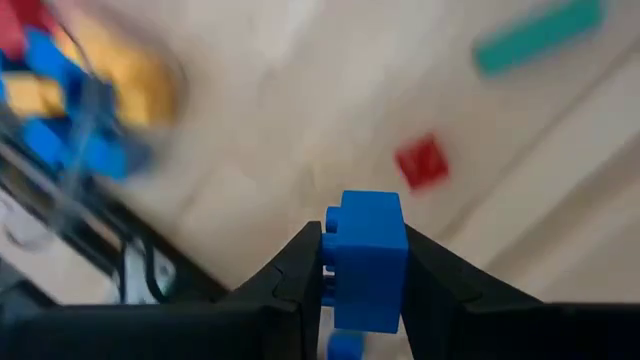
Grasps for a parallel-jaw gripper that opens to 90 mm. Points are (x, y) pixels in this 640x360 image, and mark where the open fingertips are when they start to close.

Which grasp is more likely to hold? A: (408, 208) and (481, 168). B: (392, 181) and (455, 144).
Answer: B

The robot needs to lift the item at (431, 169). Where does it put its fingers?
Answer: [[391, 179], [458, 150]]

